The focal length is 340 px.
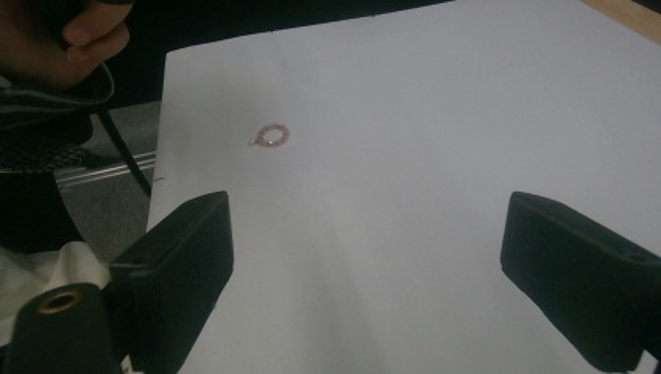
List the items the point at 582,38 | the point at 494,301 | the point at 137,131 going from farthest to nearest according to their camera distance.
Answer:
1. the point at 137,131
2. the point at 582,38
3. the point at 494,301

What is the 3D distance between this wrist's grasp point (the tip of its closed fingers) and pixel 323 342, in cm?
10.6

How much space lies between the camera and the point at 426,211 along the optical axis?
0.235 meters

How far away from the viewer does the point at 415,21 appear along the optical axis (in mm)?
415

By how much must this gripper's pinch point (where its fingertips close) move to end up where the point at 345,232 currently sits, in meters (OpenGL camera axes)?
(0.001, -0.024, -0.115)

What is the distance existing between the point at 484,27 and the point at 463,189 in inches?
10.14

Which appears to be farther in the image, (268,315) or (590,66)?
(590,66)

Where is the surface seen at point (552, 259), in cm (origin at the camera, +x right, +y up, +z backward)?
(5.2, -1.7, -7.8)

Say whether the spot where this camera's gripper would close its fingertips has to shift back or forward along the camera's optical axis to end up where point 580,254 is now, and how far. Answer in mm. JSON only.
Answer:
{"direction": "back", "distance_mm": 41}

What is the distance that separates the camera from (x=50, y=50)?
229mm

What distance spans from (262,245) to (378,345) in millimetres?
94

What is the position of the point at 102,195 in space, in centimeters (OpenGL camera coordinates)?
(-80.0, -3.1, -118.2)

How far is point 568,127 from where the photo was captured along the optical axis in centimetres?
28.1

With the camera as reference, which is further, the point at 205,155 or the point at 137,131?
the point at 137,131

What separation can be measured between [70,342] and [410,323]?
17.2 cm

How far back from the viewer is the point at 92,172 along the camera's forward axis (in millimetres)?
1251

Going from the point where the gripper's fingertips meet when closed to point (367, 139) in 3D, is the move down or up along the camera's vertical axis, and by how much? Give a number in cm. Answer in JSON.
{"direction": "up", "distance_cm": 4.6}

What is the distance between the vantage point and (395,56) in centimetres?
36.4

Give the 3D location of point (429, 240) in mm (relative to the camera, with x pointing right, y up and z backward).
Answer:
(65, -35, -220)

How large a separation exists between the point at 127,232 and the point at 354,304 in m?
1.100

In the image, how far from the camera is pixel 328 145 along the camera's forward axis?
28.2 centimetres

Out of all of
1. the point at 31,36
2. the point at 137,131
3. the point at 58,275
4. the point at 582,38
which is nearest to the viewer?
the point at 31,36

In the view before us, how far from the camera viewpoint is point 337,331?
0.187 metres

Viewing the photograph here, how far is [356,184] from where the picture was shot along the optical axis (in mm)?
253

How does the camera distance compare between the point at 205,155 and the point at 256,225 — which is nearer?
the point at 256,225

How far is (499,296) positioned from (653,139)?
0.202m

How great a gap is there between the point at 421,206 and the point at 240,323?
139mm
